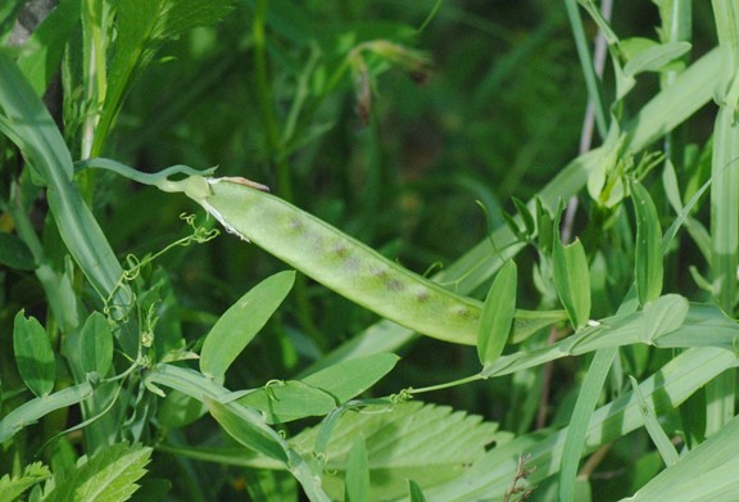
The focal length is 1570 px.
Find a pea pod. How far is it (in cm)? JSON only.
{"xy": [344, 261], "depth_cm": 28.5}
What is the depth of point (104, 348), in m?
0.28
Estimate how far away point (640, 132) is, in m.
0.33
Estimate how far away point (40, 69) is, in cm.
30.6
